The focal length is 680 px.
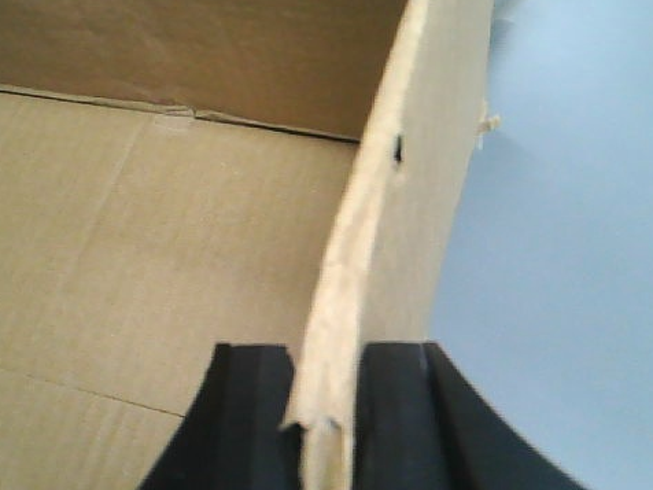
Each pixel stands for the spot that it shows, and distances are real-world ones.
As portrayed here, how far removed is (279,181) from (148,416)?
12.3 centimetres

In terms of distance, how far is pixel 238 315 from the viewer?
1.008 feet

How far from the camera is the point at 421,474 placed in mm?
82

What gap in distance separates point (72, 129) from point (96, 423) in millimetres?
162

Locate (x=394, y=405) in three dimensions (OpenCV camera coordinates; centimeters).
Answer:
(0.9, 2.1, 9.2)

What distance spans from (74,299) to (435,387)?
263 millimetres

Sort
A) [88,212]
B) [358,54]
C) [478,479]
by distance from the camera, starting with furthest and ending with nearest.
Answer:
[88,212], [358,54], [478,479]

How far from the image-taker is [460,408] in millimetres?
88

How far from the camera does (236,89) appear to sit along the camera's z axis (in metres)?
0.33

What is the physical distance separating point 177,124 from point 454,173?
17.0 centimetres

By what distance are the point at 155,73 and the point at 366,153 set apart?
24.9 centimetres

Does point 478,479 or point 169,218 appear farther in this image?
point 169,218

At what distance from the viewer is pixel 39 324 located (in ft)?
1.04

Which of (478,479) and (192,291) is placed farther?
(192,291)

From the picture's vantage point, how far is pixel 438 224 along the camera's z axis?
0.22 m

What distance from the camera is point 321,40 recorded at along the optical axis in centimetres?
27.9

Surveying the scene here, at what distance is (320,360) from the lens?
3.57 inches

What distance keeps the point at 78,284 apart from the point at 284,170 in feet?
0.37

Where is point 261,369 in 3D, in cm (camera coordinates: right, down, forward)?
(-0.9, 1.8, 9.8)

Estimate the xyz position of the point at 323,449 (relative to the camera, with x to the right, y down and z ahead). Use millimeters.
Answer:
(0, 25, 85)

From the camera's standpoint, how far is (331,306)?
9.6 centimetres

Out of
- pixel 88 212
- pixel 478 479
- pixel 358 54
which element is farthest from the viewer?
pixel 88 212

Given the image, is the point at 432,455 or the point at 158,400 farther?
the point at 158,400
